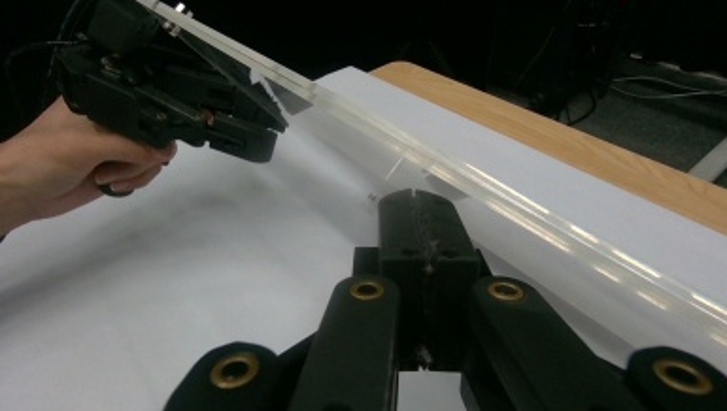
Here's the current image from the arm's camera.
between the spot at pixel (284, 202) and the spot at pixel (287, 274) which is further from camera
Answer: spot at pixel (284, 202)
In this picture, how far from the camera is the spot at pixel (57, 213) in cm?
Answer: 29.8
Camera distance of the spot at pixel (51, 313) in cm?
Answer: 31.2
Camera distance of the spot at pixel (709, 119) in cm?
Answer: 153.5
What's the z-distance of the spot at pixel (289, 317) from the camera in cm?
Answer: 29.7
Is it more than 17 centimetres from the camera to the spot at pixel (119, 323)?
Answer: Yes
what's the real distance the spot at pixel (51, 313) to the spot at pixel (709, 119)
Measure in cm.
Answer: 202.4
